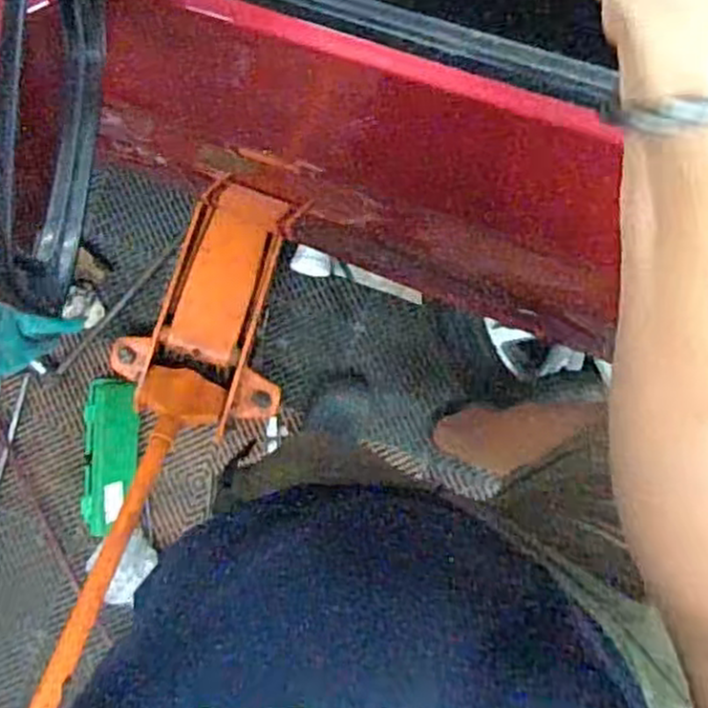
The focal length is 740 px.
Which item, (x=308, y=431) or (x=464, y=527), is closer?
(x=464, y=527)

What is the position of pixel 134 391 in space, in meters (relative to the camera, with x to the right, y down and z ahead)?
(-0.424, 0.072, 1.392)

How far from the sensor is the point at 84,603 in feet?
3.638

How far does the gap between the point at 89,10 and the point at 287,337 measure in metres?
1.119

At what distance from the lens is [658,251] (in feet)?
0.952

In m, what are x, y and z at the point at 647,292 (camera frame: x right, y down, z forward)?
(0.107, -0.025, 0.300)

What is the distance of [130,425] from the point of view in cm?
140.6

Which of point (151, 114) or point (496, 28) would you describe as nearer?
point (496, 28)

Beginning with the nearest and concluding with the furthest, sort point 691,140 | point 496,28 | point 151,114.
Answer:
point 691,140 < point 496,28 < point 151,114

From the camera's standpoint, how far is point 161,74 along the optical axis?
4.294 feet

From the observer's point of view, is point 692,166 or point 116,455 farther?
point 116,455

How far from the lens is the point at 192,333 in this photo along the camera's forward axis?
54.54 inches

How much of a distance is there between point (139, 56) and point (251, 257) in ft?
1.448

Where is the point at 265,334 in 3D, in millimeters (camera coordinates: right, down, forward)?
(-184, -40, 1488)

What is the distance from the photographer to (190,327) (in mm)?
1384

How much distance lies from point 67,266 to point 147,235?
1.126 m

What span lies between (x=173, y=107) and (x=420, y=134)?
0.480 m

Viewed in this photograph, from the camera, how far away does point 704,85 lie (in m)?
0.240

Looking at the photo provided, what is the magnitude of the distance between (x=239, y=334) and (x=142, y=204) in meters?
0.338

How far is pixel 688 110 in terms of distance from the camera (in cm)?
24.6

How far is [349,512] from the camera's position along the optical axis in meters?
0.667

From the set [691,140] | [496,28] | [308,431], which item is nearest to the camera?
[691,140]

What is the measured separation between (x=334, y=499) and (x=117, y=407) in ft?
2.790
